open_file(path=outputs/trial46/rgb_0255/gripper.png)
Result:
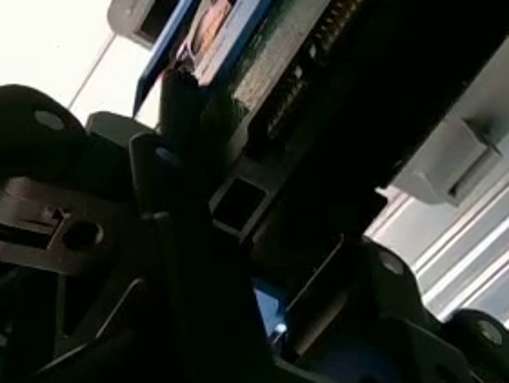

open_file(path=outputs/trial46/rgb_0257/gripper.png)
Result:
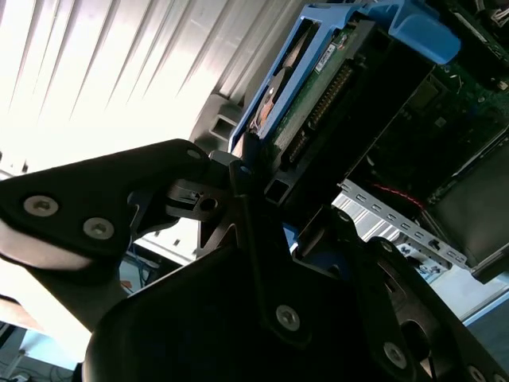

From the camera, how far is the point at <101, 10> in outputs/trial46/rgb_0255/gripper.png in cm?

34.3 centimetres

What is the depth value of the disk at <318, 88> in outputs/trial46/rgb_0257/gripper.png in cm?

12.4 centimetres

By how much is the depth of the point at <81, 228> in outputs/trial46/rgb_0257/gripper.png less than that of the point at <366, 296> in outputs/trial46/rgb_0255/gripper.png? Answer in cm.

4.7 centimetres

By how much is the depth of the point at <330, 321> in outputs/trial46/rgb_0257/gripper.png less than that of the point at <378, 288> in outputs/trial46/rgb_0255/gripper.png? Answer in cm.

4.0 centimetres

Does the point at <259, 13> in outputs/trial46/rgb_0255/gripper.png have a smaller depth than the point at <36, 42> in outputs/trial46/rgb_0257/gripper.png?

yes

